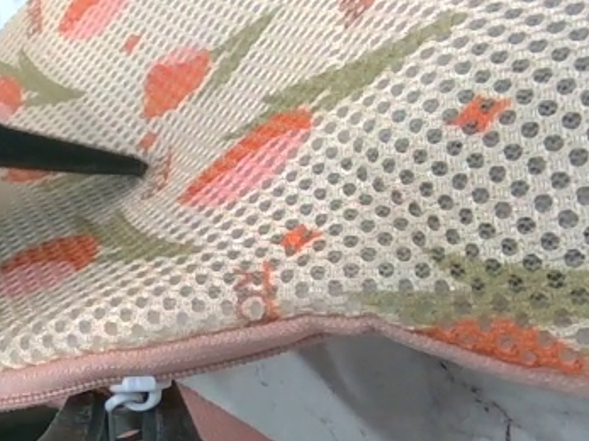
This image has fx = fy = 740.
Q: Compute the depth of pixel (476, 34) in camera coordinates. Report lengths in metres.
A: 0.137 m
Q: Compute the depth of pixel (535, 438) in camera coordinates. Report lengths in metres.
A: 0.176 m
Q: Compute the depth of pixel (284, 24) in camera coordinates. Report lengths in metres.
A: 0.164 m
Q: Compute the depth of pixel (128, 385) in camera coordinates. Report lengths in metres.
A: 0.124 m
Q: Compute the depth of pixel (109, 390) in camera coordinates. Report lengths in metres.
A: 0.122 m
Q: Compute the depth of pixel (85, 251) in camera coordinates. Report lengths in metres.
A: 0.143 m
